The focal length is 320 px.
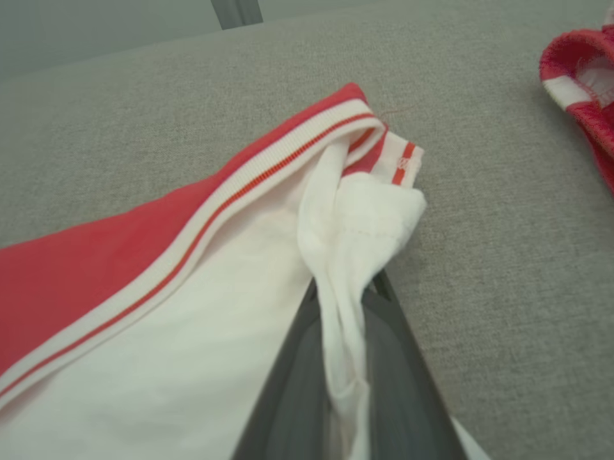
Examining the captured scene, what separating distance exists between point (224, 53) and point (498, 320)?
0.846ft

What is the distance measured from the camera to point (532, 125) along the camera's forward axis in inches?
5.93

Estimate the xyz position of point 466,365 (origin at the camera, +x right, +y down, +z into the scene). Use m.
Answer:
(0.054, 0.046, 0.101)

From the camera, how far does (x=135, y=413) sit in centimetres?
10.9

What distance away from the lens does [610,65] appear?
12.8 cm

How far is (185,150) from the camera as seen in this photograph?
0.182 meters

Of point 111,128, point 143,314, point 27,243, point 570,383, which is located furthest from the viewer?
point 111,128

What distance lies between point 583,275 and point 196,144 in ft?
0.637

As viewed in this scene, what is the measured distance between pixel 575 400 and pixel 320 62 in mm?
223

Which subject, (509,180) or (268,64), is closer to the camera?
(509,180)

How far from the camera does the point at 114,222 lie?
15.6 centimetres

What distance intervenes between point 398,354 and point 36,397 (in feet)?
0.444

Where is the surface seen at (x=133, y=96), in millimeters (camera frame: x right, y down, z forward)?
(-121, -95, 230)

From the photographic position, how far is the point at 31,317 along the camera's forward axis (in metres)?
0.136

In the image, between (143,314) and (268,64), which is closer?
(143,314)

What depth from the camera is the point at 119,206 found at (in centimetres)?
16.7

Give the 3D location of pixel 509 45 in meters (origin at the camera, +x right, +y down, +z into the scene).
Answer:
(0.135, -0.124, 0.194)

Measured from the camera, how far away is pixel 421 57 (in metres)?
0.198

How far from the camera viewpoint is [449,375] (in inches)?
3.97

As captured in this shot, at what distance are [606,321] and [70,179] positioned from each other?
0.853 feet

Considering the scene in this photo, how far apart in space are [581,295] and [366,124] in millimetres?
101

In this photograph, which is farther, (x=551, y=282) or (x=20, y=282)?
(x=20, y=282)

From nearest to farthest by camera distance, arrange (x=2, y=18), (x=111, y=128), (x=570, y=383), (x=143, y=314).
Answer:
(x=570, y=383) → (x=143, y=314) → (x=111, y=128) → (x=2, y=18)
